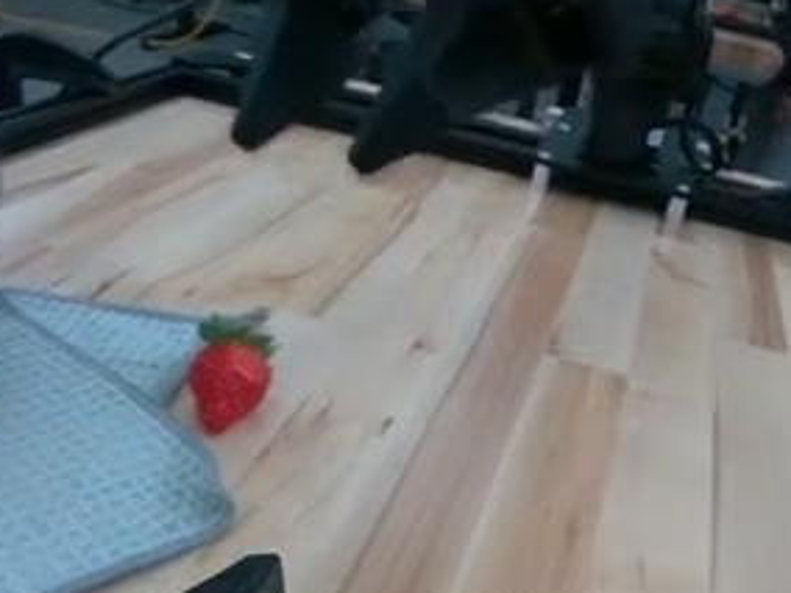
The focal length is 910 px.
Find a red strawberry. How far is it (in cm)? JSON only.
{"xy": [229, 371], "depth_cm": 36.7}
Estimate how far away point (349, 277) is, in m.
0.513
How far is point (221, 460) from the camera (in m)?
0.349
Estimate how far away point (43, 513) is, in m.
0.298
